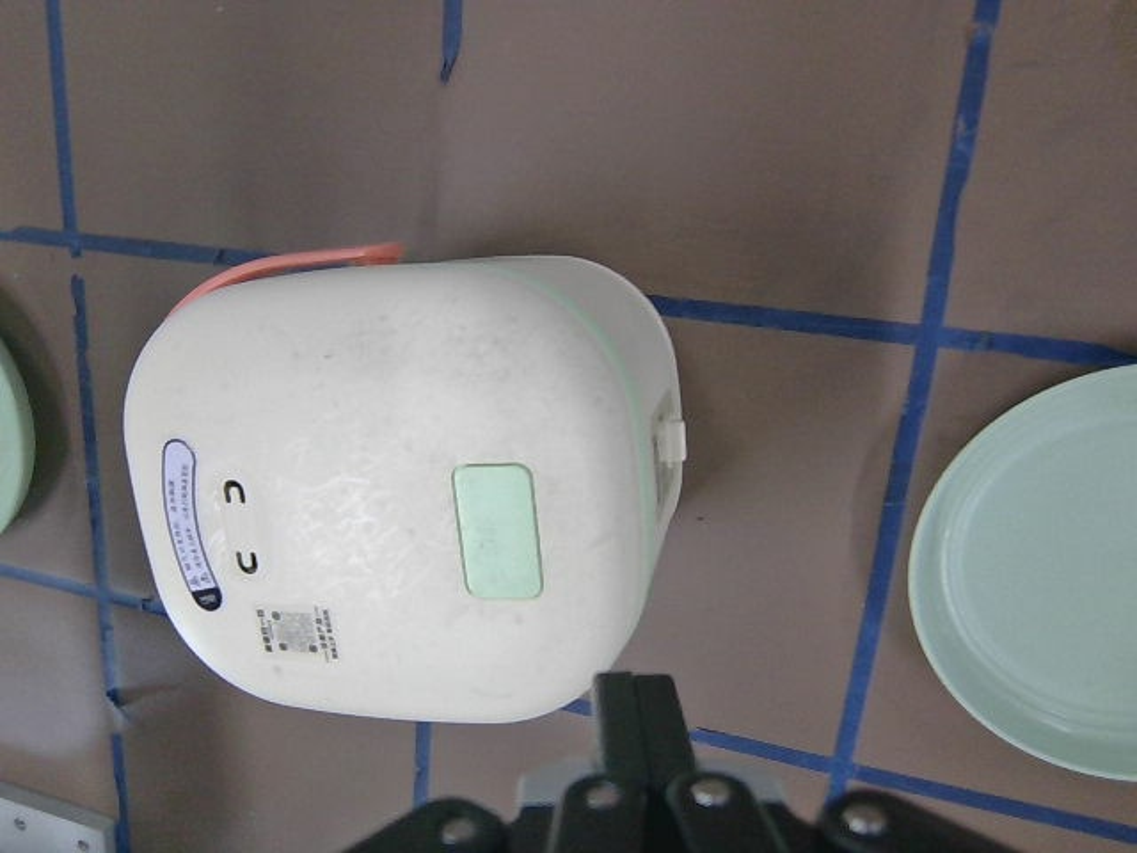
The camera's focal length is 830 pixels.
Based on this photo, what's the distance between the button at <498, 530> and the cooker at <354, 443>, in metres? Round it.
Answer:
It comes to 0.05 metres.
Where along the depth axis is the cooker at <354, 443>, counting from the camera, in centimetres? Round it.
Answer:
26 centimetres or so.
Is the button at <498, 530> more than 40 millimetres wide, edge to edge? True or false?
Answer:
false
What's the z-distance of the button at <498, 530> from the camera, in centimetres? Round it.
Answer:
It's about 26 centimetres away.
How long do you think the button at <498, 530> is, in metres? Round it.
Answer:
It's 0.05 metres long.
